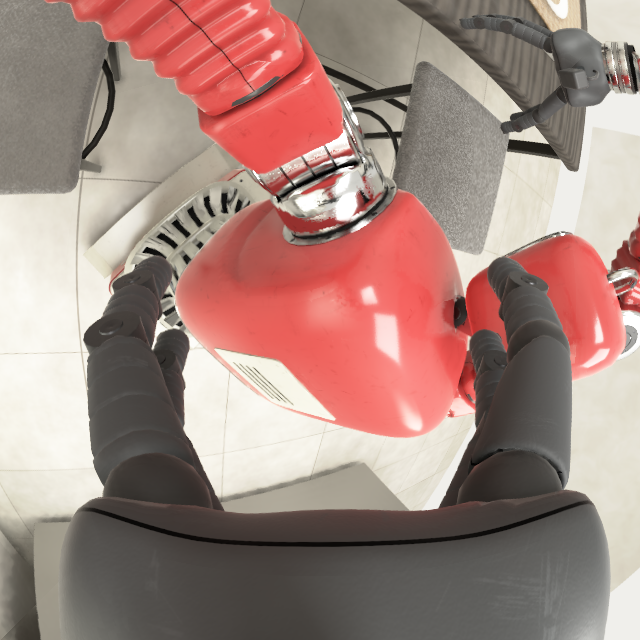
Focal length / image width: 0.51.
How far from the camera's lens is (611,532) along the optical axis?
7.229ft

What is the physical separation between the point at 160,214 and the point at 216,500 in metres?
0.933

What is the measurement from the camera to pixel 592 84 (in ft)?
0.609

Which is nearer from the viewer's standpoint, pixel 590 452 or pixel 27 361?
pixel 27 361

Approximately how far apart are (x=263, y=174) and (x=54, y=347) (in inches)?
43.82

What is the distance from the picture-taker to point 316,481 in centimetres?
186.2

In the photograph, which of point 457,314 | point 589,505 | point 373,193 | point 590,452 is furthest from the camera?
point 590,452

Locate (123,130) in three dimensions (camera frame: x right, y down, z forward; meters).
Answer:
(-0.603, -0.581, 0.756)

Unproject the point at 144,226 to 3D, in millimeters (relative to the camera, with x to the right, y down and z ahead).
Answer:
(-502, -267, 816)

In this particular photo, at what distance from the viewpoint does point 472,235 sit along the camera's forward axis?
777 mm

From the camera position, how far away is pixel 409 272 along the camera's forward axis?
264 mm

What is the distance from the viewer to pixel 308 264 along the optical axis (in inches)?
10.91

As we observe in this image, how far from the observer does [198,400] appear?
4.244ft

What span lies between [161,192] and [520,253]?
896mm

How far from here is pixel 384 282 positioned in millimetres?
251

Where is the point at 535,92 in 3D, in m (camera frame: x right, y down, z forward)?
(0.520, -0.549, 0.530)

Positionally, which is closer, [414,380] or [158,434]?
[158,434]

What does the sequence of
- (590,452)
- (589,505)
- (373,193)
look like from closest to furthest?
(589,505) < (373,193) < (590,452)

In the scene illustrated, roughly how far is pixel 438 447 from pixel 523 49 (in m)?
3.143

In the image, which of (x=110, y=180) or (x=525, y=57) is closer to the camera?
(x=525, y=57)

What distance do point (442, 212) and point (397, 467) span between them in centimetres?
245.7

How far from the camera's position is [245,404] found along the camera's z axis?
1.434 m

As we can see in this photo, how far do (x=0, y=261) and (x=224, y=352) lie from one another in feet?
3.195
